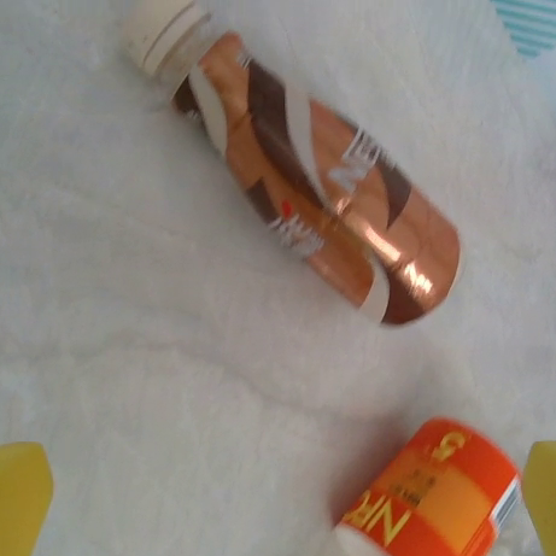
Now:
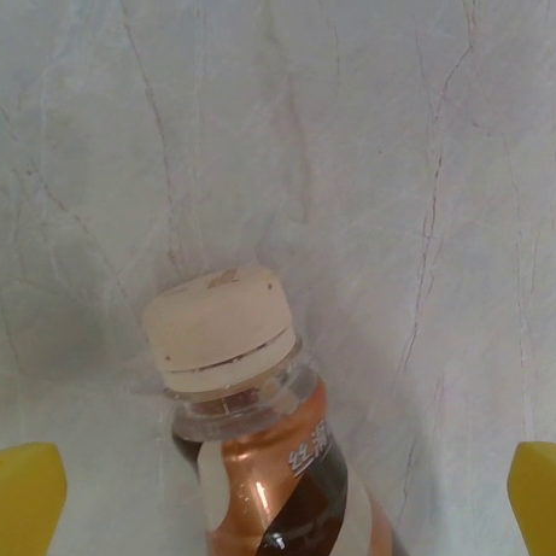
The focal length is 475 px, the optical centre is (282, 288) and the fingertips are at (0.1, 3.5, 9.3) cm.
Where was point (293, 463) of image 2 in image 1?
[240, 62]
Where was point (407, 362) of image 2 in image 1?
[296, 57]
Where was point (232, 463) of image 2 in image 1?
[207, 72]
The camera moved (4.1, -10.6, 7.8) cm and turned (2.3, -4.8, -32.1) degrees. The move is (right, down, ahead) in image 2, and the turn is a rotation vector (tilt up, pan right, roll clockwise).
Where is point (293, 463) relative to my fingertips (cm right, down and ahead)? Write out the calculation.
In image 1: (240, 62)
Lens distortion: small
Corrected for the turn = (240, 62) rotated by (-2.3, 4.8, 32.1) degrees = (398, 105)
Shift in y = 105 - 463 = -358 px
Pixels from centre = 105 - 288 = -183 px
Depth = (focal length * move down - pixels from centre * move ahead) / shift = (475 * (-10.6) - (-183) * 7.8) / (-358) = (-5035 - (-1427.4)) / (-358) = -3607.6 / (-358) = 10.1 cm
Right of the camera = (x - centre x) * depth / focal length = (293 - 282) * 10.1 / 475 = 0.2 cm
Down from the camera = (y - centre y) * depth / focal length = (463 - 288) * 10.1 / 475 = 3.7 cm
From the fingertips = (right, down, depth) - fingertips = (0.2, 3.7, 10.1) - (0.1, 3.5, 9.3) = (0.1, 0.2, 0.8) cm
Between the fingers? maybe
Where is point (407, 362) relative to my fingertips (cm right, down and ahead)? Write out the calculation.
In image 1: (296, 57)
Lens distortion: small
Corrected for the turn = (296, 57) rotated by (-2.3, 4.8, 32.1) degrees = (449, 129)
Shift in y = 129 - 362 = -233 px
Pixels from centre = 129 - 288 = -159 px
Depth = (focal length * move down - pixels from centre * move ahead) / shift = (475 * (-10.6) - (-159) * 7.8) / (-233) = (-5035 - (-1240.2)) / (-233) = -3794.8 / (-233) = 16.3 cm
Right of the camera = (x - centre x) * depth / focal length = (407 - 282) * 16.3 / 475 = 4.3 cm
Down from the camera = (y - centre y) * depth / focal length = (362 - 288) * 16.3 / 475 = 2.5 cm
From the fingertips = (right, down, depth) - fingertips = (4.3, 2.5, 16.3) - (0.1, 3.5, 9.3) = (4.2, -1.0, 7.0) cm
Between the fingers? no
